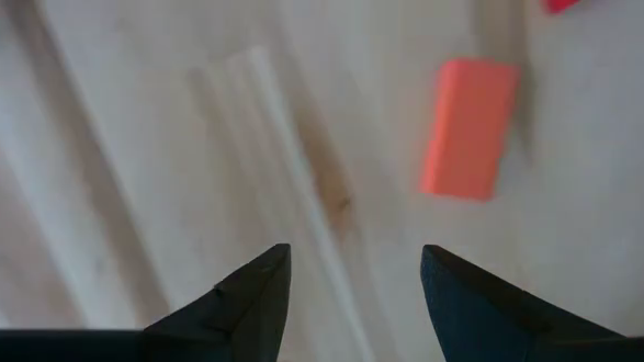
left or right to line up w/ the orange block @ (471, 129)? right
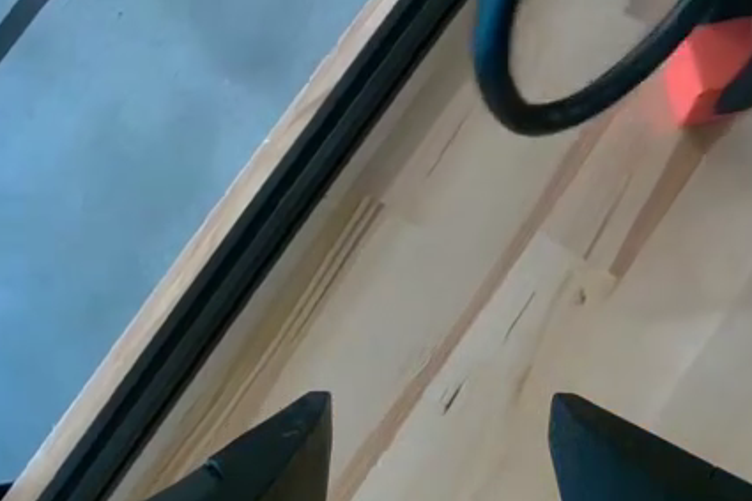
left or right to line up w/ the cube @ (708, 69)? right
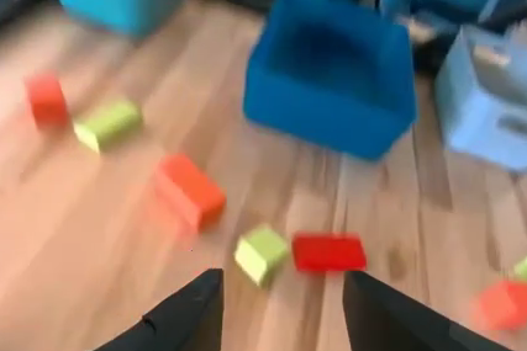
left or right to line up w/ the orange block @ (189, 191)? left
